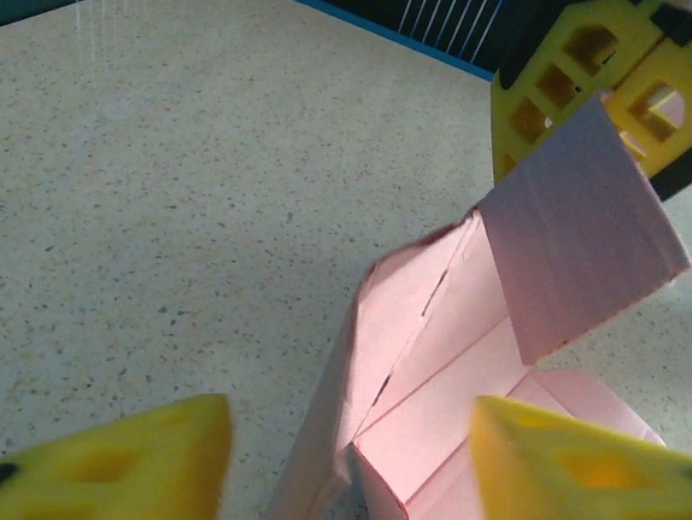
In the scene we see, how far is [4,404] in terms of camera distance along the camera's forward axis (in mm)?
189

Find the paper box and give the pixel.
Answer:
[440,357]

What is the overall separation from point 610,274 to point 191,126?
330 mm

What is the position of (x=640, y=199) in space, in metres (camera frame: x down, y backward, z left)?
(-0.011, -0.083, -0.052)

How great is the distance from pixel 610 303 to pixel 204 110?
351 mm

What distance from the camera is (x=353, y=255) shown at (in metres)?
0.307

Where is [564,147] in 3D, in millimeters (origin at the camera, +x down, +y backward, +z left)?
(-24, -99, -47)

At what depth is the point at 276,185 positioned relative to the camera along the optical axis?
33.2cm

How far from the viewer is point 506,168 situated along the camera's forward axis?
0.134 meters

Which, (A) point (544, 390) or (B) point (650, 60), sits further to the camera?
(A) point (544, 390)

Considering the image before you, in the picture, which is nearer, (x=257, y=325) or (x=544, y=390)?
(x=257, y=325)

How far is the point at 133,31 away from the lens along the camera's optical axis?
1.391 ft

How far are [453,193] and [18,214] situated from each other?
0.999 ft

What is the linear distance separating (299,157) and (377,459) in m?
0.235

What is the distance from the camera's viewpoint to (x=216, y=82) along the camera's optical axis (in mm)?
406

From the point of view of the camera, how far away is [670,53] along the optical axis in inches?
3.71

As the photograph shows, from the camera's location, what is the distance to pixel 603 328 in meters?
0.329

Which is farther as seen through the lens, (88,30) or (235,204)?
(88,30)
